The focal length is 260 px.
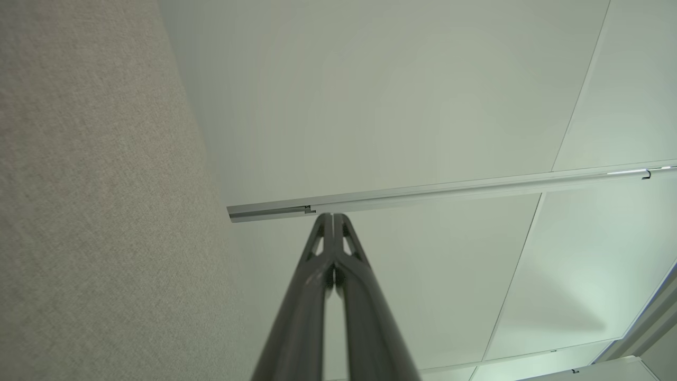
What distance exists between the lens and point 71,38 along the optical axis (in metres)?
0.168

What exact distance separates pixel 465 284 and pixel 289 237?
711 mm

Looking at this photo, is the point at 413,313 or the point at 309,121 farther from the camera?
the point at 413,313

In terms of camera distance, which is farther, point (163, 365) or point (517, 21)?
point (517, 21)

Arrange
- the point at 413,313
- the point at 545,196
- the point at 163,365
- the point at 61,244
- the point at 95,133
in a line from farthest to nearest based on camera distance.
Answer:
the point at 413,313
the point at 545,196
the point at 163,365
the point at 95,133
the point at 61,244

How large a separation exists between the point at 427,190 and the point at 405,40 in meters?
0.403

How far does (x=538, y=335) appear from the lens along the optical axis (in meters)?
1.268

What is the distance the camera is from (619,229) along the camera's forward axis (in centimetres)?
92.7

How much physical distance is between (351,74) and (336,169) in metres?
0.243

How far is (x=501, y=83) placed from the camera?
2.043ft

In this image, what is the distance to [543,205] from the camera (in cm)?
83.7

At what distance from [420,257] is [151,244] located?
837 millimetres

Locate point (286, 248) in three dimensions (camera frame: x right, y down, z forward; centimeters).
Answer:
(-17.1, 15.3, 86.3)

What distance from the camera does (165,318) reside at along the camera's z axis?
0.764 ft

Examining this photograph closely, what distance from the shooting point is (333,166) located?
71.9 centimetres

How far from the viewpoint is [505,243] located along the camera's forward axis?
0.916 meters

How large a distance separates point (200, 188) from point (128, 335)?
0.648 ft

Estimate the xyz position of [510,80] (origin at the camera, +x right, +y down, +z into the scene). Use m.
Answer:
(0.420, -0.298, 0.620)

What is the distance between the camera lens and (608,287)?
1117 millimetres

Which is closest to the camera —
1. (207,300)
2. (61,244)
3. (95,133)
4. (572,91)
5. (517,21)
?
(61,244)

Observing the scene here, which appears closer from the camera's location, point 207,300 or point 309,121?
point 207,300

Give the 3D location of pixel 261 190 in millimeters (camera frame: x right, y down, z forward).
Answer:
(-217, -33, 737)

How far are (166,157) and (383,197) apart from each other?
604 mm
